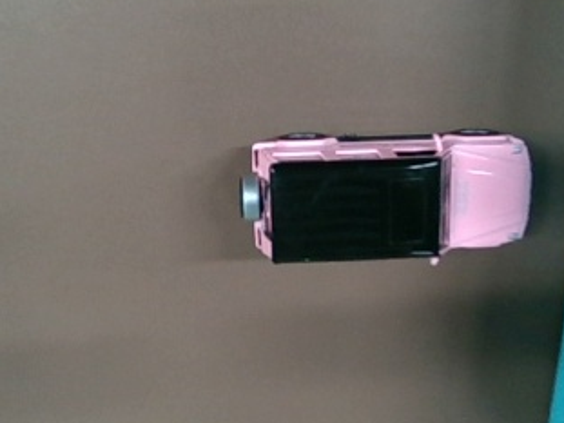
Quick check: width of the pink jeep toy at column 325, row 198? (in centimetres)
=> 5.3 cm
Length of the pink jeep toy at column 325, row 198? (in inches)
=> 5.0 in
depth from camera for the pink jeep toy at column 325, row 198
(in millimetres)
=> 293 mm
